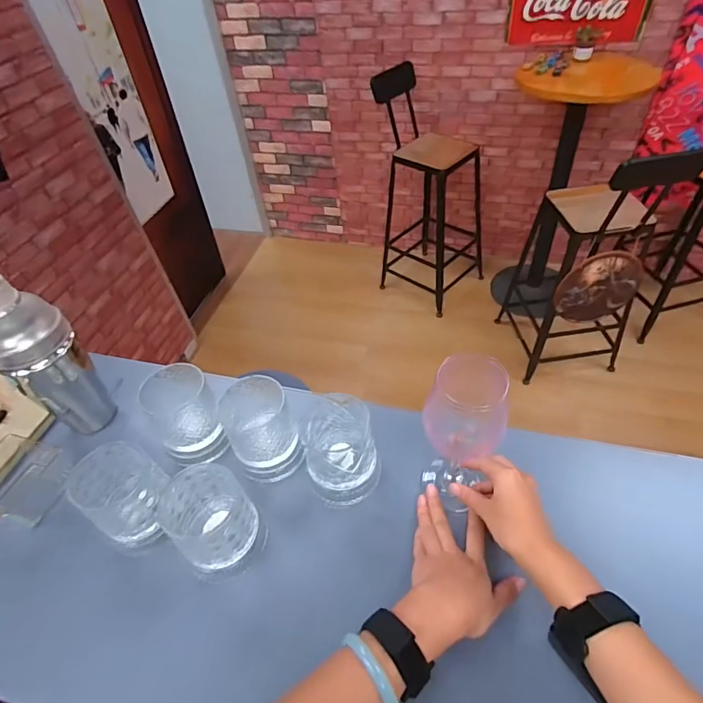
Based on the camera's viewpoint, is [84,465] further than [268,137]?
No

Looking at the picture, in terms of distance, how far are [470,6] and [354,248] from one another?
116.1cm

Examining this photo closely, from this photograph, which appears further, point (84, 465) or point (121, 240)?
point (121, 240)

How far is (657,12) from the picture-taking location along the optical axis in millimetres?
1521

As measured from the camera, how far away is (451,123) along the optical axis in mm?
2028

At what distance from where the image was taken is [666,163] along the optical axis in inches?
46.11

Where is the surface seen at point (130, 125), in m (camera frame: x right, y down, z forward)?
(-0.852, -0.875, 1.761)

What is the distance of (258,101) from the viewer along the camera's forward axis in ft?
7.264

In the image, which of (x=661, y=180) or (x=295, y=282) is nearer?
(x=661, y=180)

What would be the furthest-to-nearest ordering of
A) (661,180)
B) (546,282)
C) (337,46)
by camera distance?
(546,282) → (337,46) → (661,180)

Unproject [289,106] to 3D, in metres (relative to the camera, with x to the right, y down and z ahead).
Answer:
(-0.303, -1.207, 2.209)

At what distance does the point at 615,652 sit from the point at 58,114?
1.790 meters

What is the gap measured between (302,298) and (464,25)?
1.330 m

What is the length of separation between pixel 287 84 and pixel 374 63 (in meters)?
0.445

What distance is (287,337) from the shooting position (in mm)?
2094

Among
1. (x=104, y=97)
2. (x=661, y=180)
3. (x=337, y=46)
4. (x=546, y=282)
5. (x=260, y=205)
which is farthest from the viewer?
(x=260, y=205)

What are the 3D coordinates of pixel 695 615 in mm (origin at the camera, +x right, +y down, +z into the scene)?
(910, 699, 1152)

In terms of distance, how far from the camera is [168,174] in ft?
6.441

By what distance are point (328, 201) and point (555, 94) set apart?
4.064 ft

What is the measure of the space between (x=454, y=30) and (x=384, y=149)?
1.879ft

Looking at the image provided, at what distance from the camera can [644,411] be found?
1.873 metres

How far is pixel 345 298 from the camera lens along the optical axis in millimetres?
2237

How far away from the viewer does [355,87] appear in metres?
2.060
